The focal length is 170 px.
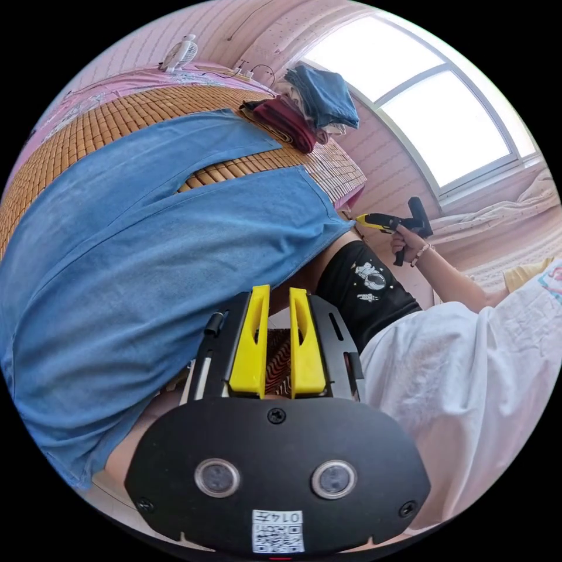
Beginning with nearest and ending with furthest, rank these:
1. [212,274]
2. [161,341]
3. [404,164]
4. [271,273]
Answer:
[161,341], [212,274], [271,273], [404,164]

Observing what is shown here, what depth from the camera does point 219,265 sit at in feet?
0.760

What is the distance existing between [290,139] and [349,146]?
1226 mm

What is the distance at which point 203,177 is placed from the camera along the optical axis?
0.851 ft

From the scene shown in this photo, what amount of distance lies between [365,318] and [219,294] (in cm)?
25.9

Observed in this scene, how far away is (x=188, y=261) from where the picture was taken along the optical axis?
208 mm

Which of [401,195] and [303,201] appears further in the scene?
[401,195]

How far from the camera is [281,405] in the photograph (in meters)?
0.048

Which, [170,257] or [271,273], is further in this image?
[271,273]

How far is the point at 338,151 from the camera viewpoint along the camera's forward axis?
0.778 metres

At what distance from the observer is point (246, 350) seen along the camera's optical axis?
0.074 m

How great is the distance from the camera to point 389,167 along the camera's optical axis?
110.0cm

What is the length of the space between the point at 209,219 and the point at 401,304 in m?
0.382

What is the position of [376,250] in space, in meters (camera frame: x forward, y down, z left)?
(1.668, -0.409, -1.065)

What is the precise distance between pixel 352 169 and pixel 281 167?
65.2cm

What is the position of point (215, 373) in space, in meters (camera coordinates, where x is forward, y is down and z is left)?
(0.062, 0.038, 0.030)

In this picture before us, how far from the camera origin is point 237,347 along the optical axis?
0.247 feet

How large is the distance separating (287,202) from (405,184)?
1566mm

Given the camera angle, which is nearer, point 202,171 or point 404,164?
point 202,171

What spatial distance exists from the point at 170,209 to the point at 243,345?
9.95 inches

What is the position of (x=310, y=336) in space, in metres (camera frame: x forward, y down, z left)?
(0.083, 0.026, -0.015)

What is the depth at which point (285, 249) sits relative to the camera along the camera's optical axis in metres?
0.306

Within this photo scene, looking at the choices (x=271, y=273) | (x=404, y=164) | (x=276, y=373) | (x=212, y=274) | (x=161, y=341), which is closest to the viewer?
(x=161, y=341)
